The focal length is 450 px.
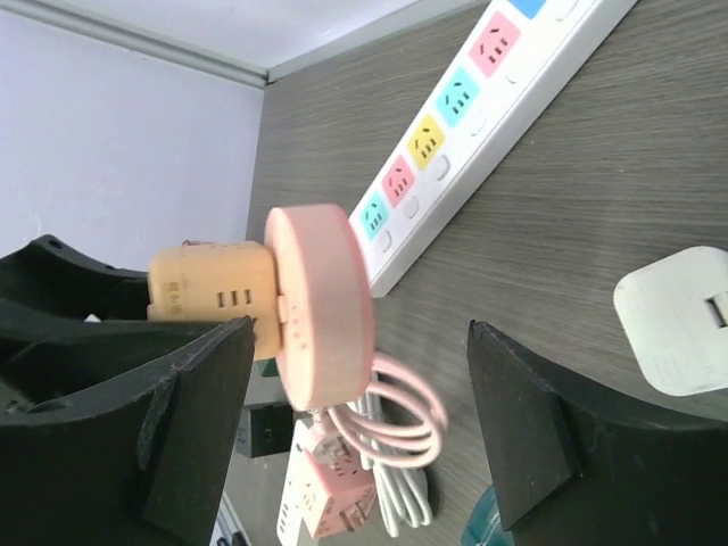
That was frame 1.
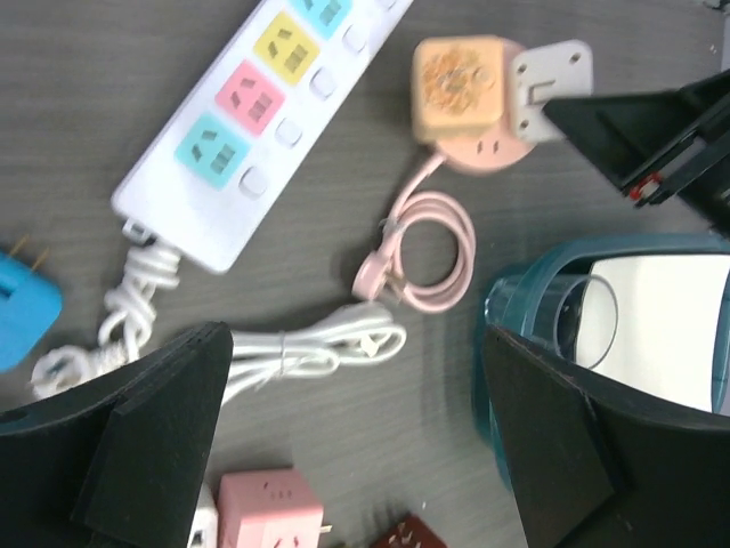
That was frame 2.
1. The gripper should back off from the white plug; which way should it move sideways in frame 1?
left
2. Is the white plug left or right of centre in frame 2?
left
